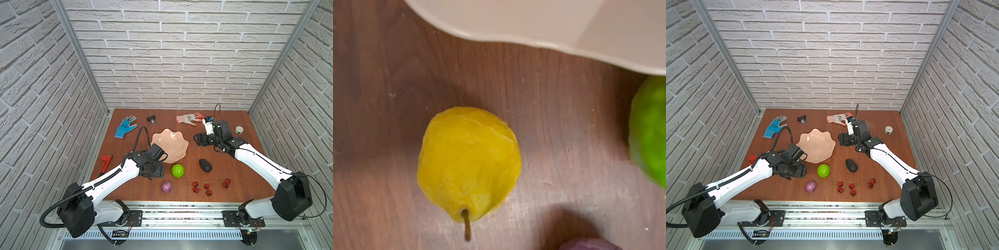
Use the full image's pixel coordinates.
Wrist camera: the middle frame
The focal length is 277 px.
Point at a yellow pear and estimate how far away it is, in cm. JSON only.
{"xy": [468, 162], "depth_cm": 11.9}
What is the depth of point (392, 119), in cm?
16.2
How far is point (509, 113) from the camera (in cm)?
16.9
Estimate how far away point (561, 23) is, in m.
0.12
